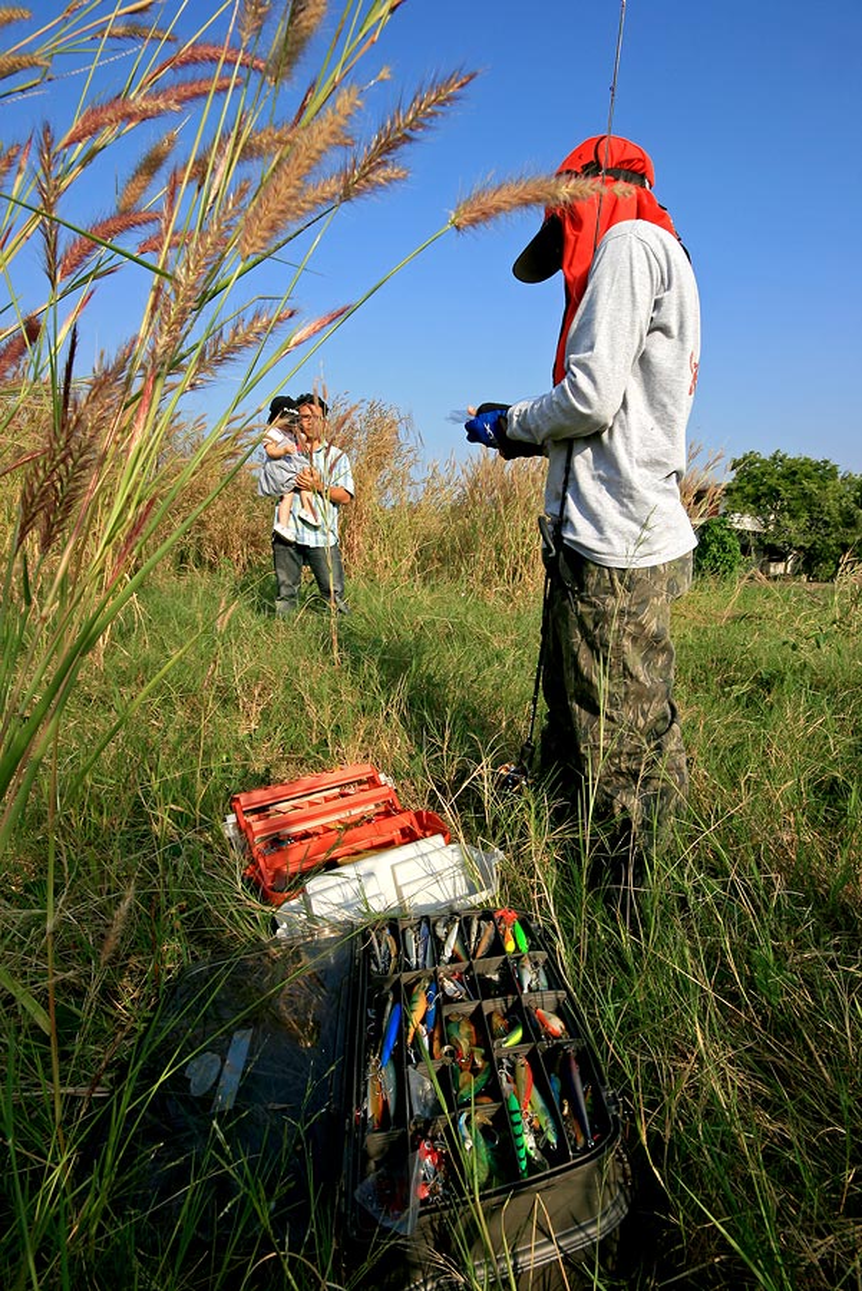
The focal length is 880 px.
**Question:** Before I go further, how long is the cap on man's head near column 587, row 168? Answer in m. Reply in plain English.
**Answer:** Around 0.31 m, longest side.

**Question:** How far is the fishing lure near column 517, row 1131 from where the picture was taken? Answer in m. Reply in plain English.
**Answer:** 0.99 m from the camera.

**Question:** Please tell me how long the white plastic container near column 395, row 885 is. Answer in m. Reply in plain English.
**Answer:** Around 0.38 m long.

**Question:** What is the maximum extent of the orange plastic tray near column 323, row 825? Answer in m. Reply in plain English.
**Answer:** Around 0.37 m long.

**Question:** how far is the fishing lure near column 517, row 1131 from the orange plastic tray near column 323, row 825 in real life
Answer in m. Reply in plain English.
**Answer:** Around 0.78 m, point to point.

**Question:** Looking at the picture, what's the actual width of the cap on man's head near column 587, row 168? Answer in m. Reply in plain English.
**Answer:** Around 0.16 m, I'd say.

